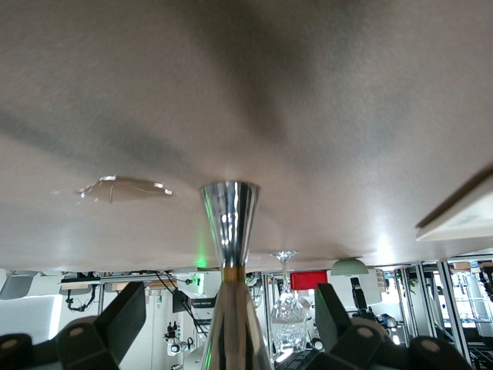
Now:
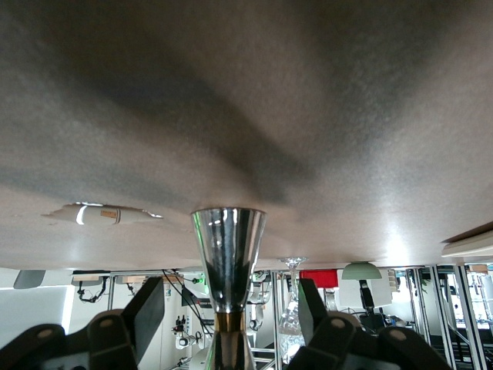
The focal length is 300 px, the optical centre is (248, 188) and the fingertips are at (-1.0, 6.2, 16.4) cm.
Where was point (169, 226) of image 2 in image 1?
[177, 204]
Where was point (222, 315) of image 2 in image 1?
[227, 269]
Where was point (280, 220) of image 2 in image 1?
[274, 197]
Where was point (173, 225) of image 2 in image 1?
[182, 203]
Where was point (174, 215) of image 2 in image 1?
[184, 190]
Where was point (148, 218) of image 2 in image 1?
[159, 194]
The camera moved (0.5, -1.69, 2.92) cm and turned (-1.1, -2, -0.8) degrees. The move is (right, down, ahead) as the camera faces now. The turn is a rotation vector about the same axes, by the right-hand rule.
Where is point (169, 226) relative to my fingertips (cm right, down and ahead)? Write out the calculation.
In image 1: (177, 204)
Lens distortion: small
With the camera's turn undone = (177, 204) rotated by (1.1, 2, 0.8) degrees = (188, 197)
Parallax in y = 197 − 226 = -29 px
Pixels from centre = 197 − 188 = 9 px
Depth = (focal length × move down − pixels from centre × move ahead) / parallax = (300 × (-1.69) − 9 × 2.92) / (-29) = (-507 − 26.28) / (-29) = -533.28 / (-29) = 18.4 cm
Right of the camera = (x − centre x) × depth / focal length = (169 − 248) × 18.4 / 300 = -4.8 cm
Down from the camera = (y − centre y) × depth / focal length = (226 − 188) × 18.4 / 300 = 2.3 cm
Offset = (right, down, depth) − fingertips = (-4.8, 2.3, 18.4) − (-1.0, 6.2, 16.4) = (-3.8, -3.9, 2.0) cm
Between the fingers? no
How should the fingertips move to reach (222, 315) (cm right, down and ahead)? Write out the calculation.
In image 1: (227, 269)
Lens distortion: small
With the camera's turn undone = (227, 269) rotated by (1.1, 2, 0.8) degrees = (236, 262)
Parallax in y = 262 − 315 = -53 px
Pixels from centre = 262 − 188 = 74 px
Depth = (focal length × move down − pixels from centre × move ahead) / parallax = (300 × (-1.69) − 74 × 2.92) / (-53) = (-507 − 216.08) / (-53) = -723.08 / (-53) = 13.6 cm
Right of the camera = (x − centre x) × depth / focal length = (222 − 248) × 13.6 / 300 = -1.2 cm
Down from the camera = (y − centre y) × depth / focal length = (315 − 188) × 13.6 / 300 = 5.8 cm
Offset = (right, down, depth) − fingertips = (-1.2, 5.8, 13.6) − (-1.0, 6.2, 16.4) = (-0.2, -0.4, -2.8) cm
Between the fingers? maybe
